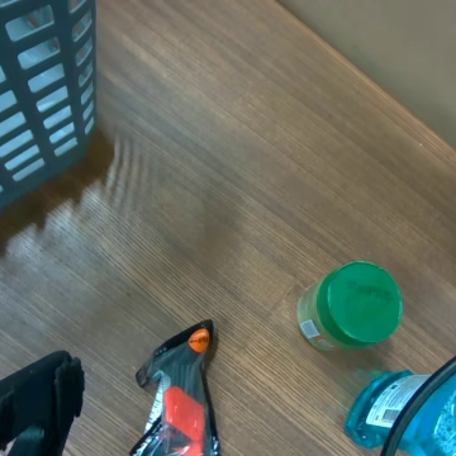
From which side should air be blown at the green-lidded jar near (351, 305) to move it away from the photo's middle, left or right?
left
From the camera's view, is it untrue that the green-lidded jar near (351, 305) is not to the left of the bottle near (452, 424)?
yes
